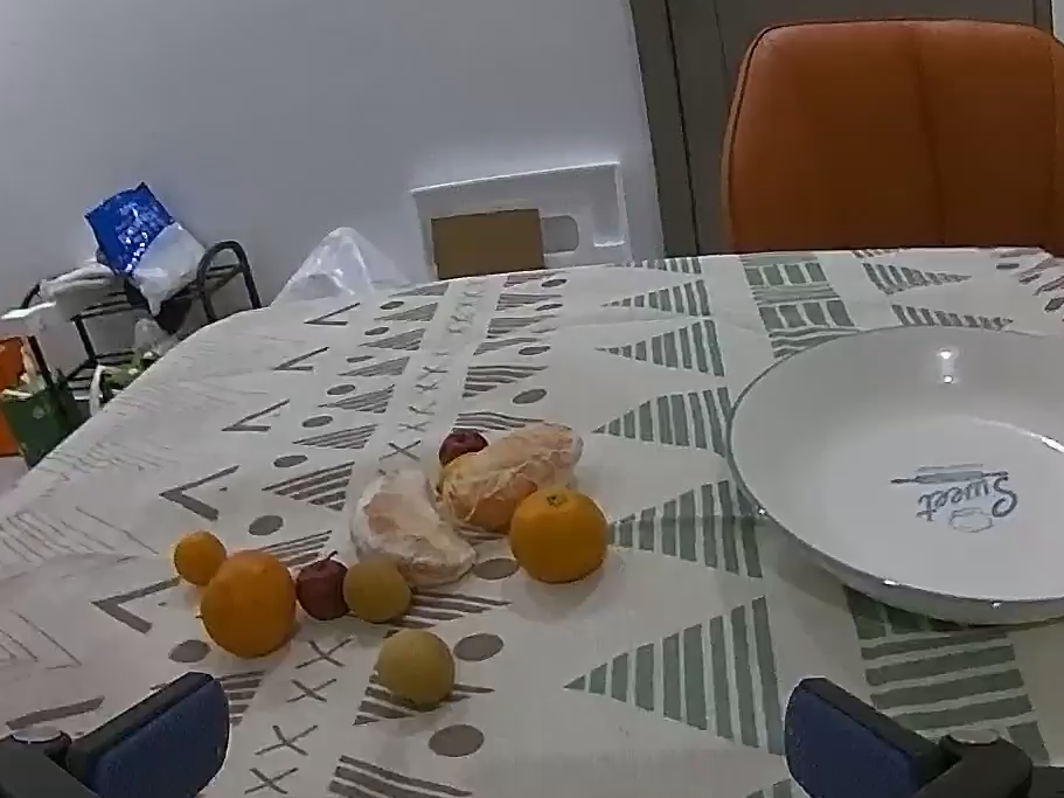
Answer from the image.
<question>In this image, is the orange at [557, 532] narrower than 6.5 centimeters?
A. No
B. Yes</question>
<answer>B</answer>
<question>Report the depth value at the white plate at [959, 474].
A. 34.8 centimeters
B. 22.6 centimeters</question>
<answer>A</answer>
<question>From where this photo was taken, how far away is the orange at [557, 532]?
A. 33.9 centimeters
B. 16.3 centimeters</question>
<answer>A</answer>
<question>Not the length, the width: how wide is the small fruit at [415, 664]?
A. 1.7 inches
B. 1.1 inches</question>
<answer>B</answer>
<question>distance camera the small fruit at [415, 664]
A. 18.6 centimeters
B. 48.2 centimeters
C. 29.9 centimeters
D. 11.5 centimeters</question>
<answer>C</answer>
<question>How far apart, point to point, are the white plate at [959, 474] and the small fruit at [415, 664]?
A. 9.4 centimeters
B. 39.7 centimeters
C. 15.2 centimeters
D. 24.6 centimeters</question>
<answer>D</answer>
